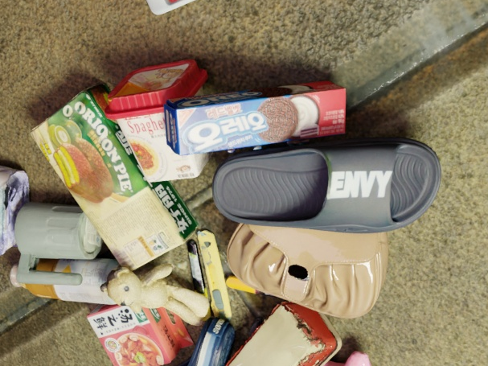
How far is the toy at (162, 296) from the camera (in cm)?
104.2
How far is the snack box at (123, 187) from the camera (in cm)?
102.0
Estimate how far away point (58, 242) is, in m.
1.03
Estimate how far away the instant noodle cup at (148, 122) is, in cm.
93.5
